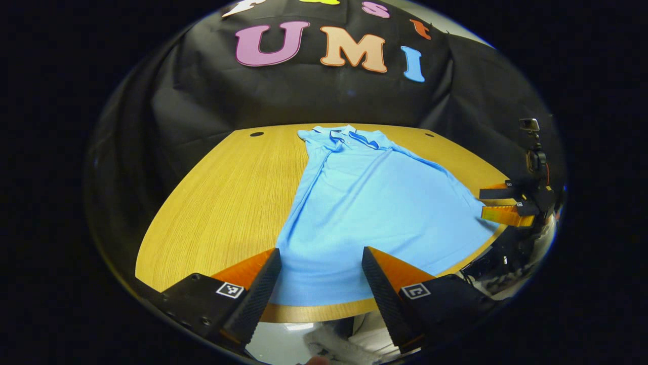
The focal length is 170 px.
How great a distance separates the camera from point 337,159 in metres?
0.36

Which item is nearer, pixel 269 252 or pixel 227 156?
pixel 269 252

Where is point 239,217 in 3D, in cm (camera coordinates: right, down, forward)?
(-12.1, 5.1, 20.7)

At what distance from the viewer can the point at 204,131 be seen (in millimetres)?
538

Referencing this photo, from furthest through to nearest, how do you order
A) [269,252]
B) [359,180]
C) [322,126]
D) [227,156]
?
1. [322,126]
2. [227,156]
3. [359,180]
4. [269,252]

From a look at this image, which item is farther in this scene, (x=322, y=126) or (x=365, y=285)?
(x=322, y=126)

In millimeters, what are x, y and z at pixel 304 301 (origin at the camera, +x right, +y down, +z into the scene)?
(-19, 125, 118)

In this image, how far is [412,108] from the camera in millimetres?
685

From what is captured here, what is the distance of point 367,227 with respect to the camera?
198 millimetres

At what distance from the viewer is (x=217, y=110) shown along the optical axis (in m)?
0.52

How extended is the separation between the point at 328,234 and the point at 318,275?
0.06m

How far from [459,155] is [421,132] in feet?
0.98

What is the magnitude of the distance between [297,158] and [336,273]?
11.44 inches

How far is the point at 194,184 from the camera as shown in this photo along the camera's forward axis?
0.27 meters

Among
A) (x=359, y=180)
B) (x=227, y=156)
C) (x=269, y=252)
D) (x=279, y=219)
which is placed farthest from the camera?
(x=227, y=156)

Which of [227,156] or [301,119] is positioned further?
[301,119]

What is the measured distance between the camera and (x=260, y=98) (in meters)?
0.55

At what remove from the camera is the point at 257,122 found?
0.62 m

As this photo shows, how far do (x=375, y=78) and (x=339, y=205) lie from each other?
722 mm

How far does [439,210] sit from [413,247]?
97 mm

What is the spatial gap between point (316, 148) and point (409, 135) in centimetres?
46.1

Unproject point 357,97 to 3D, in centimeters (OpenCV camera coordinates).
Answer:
(15.3, -46.1, 62.4)

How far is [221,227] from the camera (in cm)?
18.7
